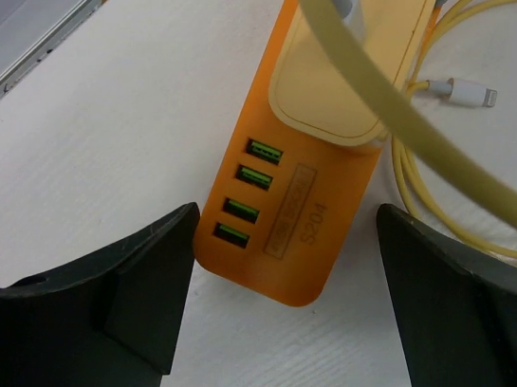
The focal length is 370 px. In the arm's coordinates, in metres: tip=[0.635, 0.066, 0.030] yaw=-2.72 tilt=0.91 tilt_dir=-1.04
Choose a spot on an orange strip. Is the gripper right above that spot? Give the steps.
Orange strip: pixel (312, 174)
Spot straight below the gripper: (287, 213)
Error right in the image ≈ 0.012 m
Error up in the image ≈ 0.015 m
Image right, in the arm's axes = (cos(yaw), sin(yaw)) = (cos(-2.72), sin(-2.72)) = (-0.912, -0.409)
Image up, in the arm's axes = (-sin(yaw), cos(yaw)) = (0.409, -0.912)
Move = error right · image right + error up · image up = 0.012 · (-0.912, -0.409) + 0.015 · (0.409, -0.912) = (-0.005, -0.019) m
New position = tip + move = (0.635, 0.066) + (-0.005, -0.019) = (0.630, 0.047) m
Distance to move = √((-0.005)² + (-0.019)²) = 0.01965 m
Lined up (within 0.02 m)? 0.01965 < 0.02, so yes
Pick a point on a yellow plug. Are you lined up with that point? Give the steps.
Yellow plug: pixel (312, 87)
Spot straight below the gripper: (287, 213)
Error right in the image ≈ 0.015 m
Error up in the image ≈ 0.034 m
Image right, in the arm's axes = (cos(yaw), sin(yaw)) = (cos(-2.72), sin(-2.72)) = (-0.912, -0.409)
Image up, in the arm's axes = (-sin(yaw), cos(yaw)) = (0.409, -0.912)
Move = error right · image right + error up · image up = 0.015 · (-0.912, -0.409) + 0.034 · (0.409, -0.912) = (0.000, -0.037) m
New position = tip + move = (0.635, 0.066) + (0.000, -0.037) = (0.635, 0.029) m
Distance to move = √(0.000² + (-0.037)²) = 0.037 m
Lined up (within 0.02 m)? 0.037 ≥ 0.02, so no
